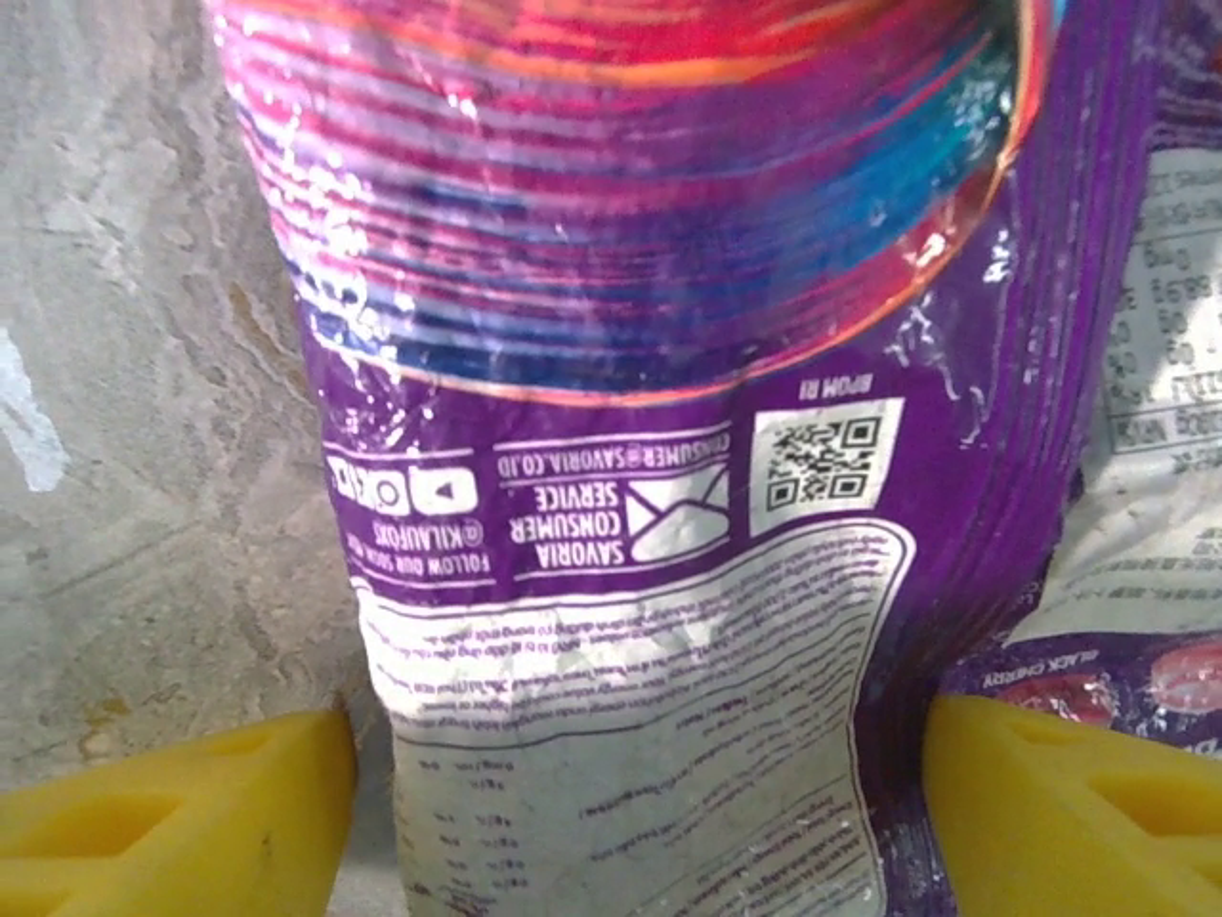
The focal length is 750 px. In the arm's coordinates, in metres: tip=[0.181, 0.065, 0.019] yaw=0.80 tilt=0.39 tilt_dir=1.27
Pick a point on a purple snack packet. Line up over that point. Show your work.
Purple snack packet: pixel (663, 629)
Going straight down, the gripper lands at: (630, 741)
Error right in the image: about -0.005 m (measured in the arm's xy plane; from this camera angle, the point appears right of the landing spot)
Error up in the image: about 0.027 m
Image right, in the arm's axes = (cos(yaw), sin(yaw)) = (cos(0.80), sin(0.80)) = (0.697, 0.717)
Image up, in the arm's axes = (-sin(yaw), cos(yaw)) = (-0.717, 0.697)
Move = error right * image right + error up * image up = -0.005 * (0.697, 0.717) + 0.027 * (-0.717, 0.697) = (-0.023, 0.015) m
Target = tip + move = (0.181, 0.065) + (-0.023, 0.015) = (0.158, 0.080) m
Distance to move = sqrt((-0.023)^2 + 0.015^2) = 0.027 m
Lined up before moving (within 0.02 m)? 0.027 >= 0.02, so no
